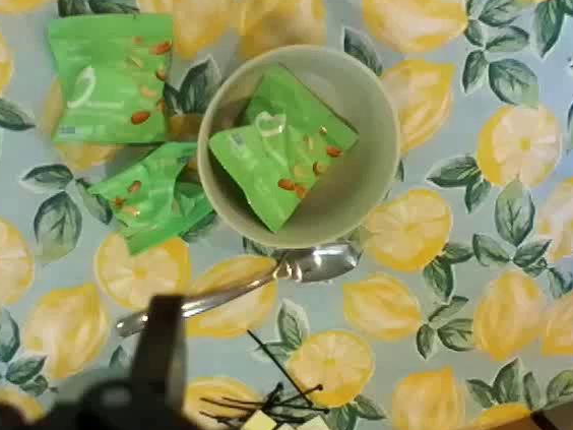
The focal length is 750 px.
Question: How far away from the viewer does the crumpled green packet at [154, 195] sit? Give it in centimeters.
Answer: Approximately 54.6cm.

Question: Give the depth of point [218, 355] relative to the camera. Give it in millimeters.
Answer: 635mm.

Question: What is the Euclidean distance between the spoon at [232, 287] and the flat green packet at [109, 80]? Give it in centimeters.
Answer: Straight line: 19.8cm.

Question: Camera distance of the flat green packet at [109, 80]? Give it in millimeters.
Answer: About 522mm.

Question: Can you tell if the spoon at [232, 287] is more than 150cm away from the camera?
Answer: no

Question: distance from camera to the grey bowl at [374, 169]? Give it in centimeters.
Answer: The camera is 56.3cm from the grey bowl at [374, 169].

